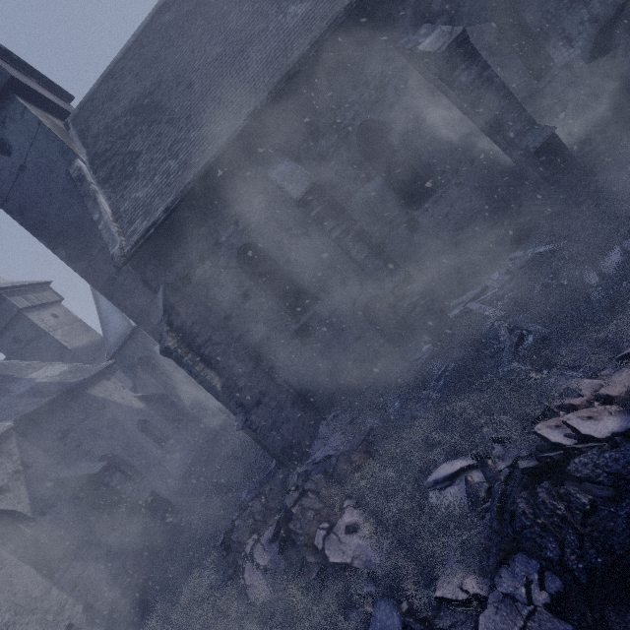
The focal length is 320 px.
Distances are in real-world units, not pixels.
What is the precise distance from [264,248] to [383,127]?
174 inches

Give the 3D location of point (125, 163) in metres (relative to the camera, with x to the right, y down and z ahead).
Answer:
(-5.50, -4.38, 9.14)

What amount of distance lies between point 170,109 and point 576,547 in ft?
38.9

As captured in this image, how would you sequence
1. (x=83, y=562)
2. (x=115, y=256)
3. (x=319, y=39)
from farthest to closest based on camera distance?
(x=83, y=562) > (x=115, y=256) > (x=319, y=39)

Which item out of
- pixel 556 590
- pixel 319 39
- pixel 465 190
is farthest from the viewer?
pixel 465 190

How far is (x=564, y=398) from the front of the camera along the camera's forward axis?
13.6 ft

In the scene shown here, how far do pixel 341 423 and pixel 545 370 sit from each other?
16.6 feet

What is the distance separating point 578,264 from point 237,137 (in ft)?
25.2

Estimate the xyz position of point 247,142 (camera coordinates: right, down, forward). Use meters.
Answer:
(-1.68, -4.30, 7.84)

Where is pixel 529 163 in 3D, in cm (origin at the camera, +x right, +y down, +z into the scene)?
(490, -346, 721)

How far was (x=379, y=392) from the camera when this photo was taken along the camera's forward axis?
26.3ft

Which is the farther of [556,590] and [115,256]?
[115,256]

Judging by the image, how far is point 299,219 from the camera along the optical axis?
826 cm

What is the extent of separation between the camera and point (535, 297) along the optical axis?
6141 mm

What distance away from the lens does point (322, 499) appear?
20.2ft

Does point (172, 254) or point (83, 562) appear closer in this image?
point (172, 254)

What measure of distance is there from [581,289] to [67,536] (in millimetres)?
15144

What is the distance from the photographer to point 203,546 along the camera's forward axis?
9.44m

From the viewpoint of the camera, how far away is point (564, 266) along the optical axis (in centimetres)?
618

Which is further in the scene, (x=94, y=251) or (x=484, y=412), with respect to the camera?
(x=94, y=251)

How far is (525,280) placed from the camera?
6.77 metres

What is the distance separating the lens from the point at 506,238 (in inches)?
338

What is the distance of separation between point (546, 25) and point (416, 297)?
289 inches
